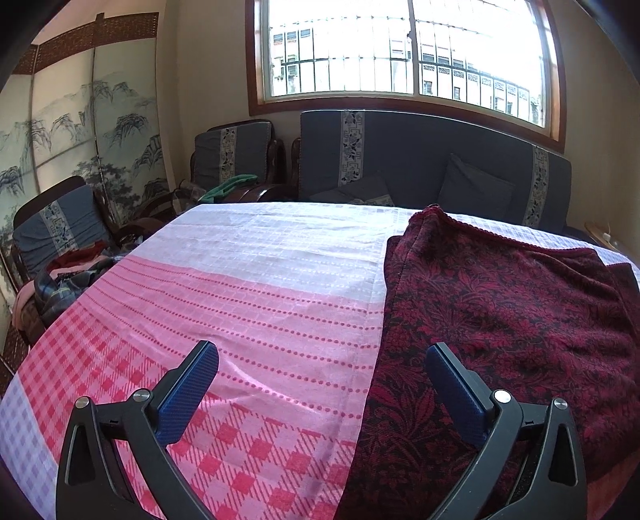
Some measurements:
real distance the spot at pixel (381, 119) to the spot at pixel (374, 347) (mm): 1172
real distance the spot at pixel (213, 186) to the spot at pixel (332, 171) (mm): 730
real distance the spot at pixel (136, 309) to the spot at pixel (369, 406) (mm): 270
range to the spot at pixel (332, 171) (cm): 119
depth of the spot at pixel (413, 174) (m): 1.06
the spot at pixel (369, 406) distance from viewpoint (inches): 4
